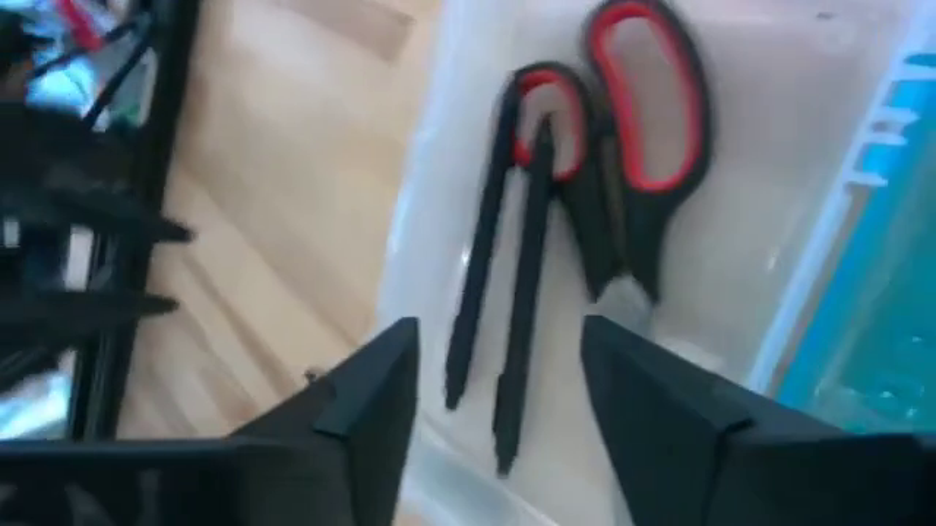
How far left or right of the fingertips is the supply box located at (819, 219) in cm? right 8.9
What's the along-axis gap between the gripper tips and the supply box located at (819, 219) in cm? Just the number. 3.3
